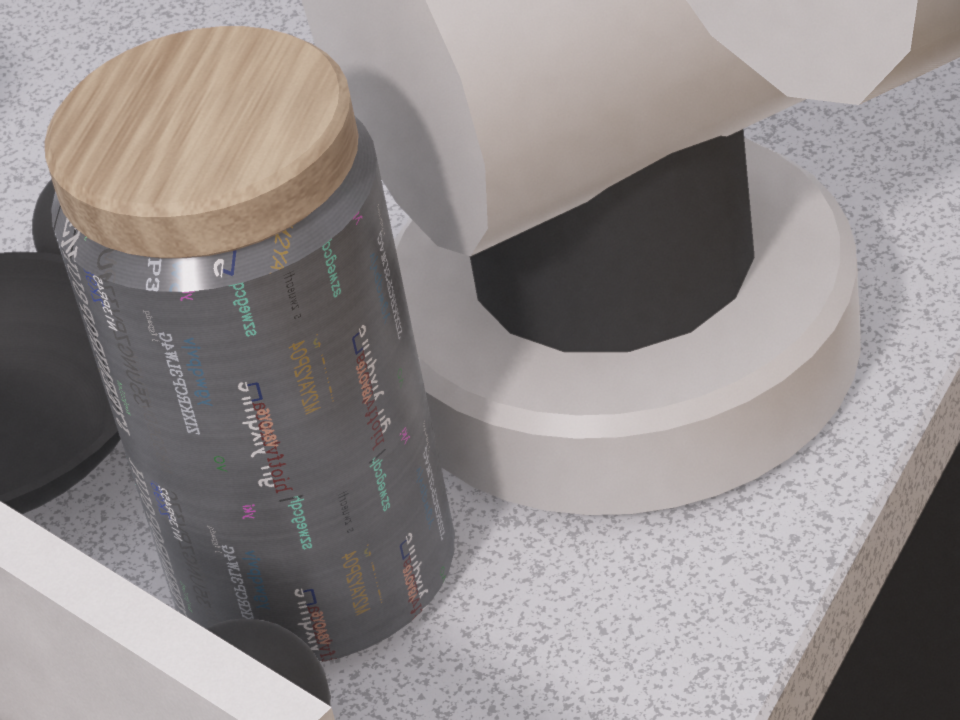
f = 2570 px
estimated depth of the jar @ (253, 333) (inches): 21.7
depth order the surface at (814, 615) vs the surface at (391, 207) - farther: surface at (391, 207)
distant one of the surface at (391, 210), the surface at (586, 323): surface at (391, 210)
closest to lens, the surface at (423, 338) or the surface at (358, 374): surface at (358, 374)
